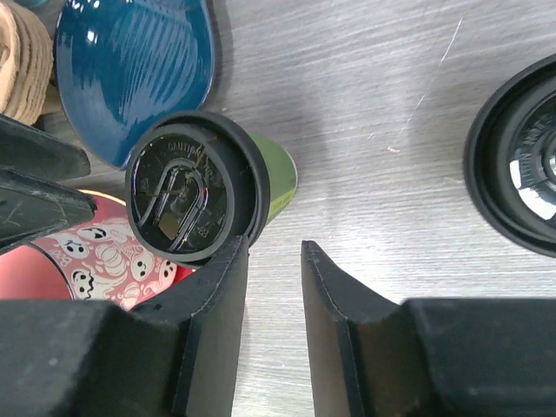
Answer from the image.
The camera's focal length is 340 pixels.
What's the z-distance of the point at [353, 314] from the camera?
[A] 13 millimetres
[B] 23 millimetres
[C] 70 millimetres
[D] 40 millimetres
C

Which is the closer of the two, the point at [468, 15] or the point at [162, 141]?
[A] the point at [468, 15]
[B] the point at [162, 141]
B

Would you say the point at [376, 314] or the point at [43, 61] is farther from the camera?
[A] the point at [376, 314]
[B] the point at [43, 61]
B

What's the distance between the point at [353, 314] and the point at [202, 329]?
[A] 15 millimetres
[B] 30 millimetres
B

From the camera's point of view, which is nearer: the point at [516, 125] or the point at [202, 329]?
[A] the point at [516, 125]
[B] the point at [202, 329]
B

